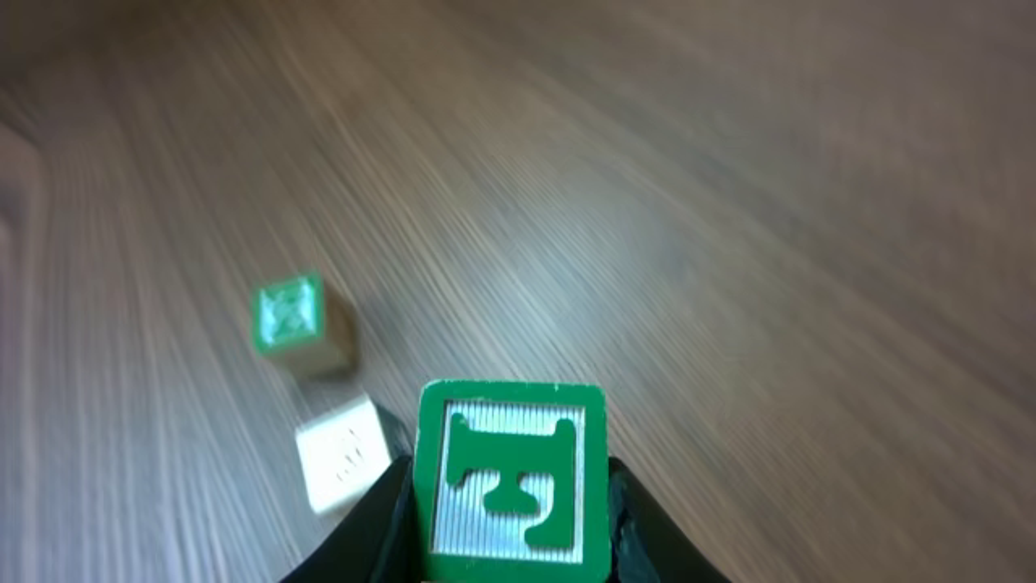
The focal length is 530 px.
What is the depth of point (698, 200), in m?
0.234
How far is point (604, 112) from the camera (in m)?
0.270
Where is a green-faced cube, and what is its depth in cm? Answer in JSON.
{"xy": [512, 436], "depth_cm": 8.4}
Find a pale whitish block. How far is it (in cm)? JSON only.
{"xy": [343, 446], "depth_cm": 18.2}
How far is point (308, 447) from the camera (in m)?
0.183
